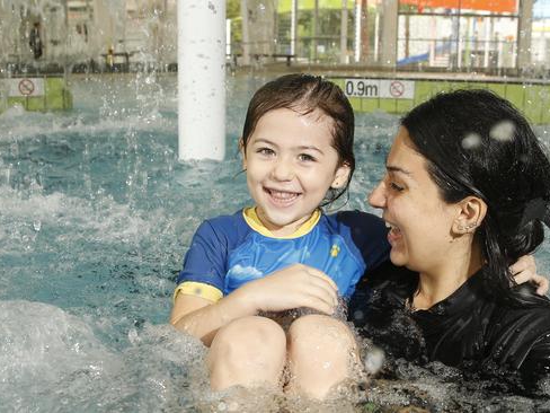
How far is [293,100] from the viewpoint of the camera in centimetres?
235

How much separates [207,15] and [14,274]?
305cm

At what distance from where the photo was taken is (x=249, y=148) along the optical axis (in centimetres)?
243

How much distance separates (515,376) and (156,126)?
839 centimetres

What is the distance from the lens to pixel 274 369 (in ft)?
6.17

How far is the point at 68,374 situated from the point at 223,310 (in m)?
0.60

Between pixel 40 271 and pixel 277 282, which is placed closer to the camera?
pixel 277 282

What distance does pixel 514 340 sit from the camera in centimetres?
186

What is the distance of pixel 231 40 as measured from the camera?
73.6 ft

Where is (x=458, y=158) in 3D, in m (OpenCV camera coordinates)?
(0.45, -0.12, 1.95)

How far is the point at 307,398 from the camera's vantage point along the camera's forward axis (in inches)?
74.0

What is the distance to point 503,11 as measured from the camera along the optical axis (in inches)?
841

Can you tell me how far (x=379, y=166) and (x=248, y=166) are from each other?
489 centimetres

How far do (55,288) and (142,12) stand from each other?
70.0ft

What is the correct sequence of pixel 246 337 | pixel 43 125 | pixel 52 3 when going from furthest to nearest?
pixel 52 3, pixel 43 125, pixel 246 337

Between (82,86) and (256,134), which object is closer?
(256,134)

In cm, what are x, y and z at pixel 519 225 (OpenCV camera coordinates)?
(62, 5, 200)

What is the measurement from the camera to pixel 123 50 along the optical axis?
70.9 feet

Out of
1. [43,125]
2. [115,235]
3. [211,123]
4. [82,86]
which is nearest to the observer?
[115,235]

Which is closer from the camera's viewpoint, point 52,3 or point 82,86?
point 82,86

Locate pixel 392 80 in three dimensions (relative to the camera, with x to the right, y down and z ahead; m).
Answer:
(1.77, -1.89, 11.92)

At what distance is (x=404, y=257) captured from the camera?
2113 mm

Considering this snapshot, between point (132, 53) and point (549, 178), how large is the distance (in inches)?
752
